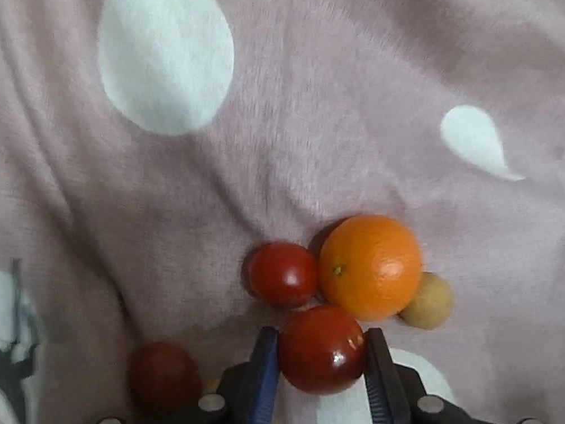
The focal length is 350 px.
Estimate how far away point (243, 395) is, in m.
0.08
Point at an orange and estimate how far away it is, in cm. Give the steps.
Pixel: (369, 264)
Opposite edges: (319, 268), (422, 268)
Span in pixels = 422 - 319 = 103 px
Real span ≈ 4.2 cm
Depth = focal length · real span / span in pixels = 350 · 4.2 / 103 = 14.3 cm
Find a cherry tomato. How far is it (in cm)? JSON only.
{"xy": [322, 342], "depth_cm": 10.6}
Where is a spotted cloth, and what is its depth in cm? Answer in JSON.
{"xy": [122, 89], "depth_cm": 10.7}
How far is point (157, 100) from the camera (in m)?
0.11
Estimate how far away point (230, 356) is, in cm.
13.7
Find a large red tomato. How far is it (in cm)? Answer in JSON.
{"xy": [163, 375], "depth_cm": 11.1}
